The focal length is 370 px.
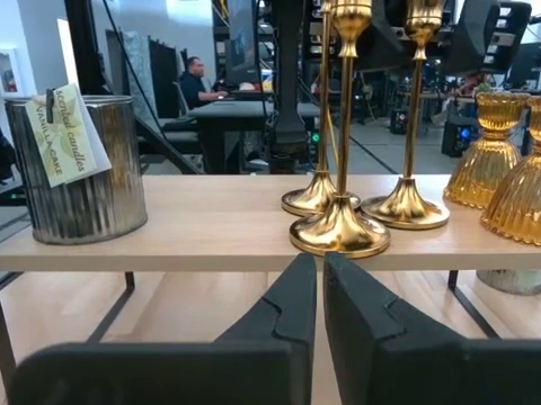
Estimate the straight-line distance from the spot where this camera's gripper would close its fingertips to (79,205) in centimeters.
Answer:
18.5

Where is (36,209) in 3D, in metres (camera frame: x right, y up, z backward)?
(-0.149, -0.005, -0.239)

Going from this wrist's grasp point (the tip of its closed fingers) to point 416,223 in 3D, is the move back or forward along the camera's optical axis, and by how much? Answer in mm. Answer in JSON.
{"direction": "forward", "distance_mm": 149}

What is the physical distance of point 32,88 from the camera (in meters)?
4.497

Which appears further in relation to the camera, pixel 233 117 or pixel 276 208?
pixel 233 117

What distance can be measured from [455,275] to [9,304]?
1.810ft

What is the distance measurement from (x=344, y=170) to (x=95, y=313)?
1.083 feet

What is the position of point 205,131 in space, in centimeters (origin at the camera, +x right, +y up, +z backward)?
(-20.7, 23.1, -119.5)

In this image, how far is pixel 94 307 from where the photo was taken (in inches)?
16.72

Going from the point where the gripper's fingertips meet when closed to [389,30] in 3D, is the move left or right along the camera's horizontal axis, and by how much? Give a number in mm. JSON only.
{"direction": "right", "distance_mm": 72}

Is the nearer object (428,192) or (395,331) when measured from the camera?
(395,331)

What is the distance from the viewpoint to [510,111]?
0.926 feet

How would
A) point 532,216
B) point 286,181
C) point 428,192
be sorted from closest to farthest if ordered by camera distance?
1. point 532,216
2. point 428,192
3. point 286,181

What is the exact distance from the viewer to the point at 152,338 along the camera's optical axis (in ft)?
1.217

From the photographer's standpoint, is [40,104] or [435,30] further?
[435,30]

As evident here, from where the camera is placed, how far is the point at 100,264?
23.0cm

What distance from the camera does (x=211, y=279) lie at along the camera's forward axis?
0.479 m

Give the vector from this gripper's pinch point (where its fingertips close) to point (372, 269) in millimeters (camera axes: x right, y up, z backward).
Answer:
(48, -22, -115)

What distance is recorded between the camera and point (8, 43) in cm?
430.5

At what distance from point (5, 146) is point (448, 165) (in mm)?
4332

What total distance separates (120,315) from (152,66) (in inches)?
188.57

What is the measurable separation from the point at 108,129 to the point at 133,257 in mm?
80

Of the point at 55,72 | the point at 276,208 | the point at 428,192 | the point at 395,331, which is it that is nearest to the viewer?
the point at 395,331

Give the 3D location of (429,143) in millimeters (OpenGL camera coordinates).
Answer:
(2406, 890, -5410)

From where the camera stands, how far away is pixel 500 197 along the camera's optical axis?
0.254 meters

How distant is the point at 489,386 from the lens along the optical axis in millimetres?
35

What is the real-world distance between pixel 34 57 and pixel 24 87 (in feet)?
1.215
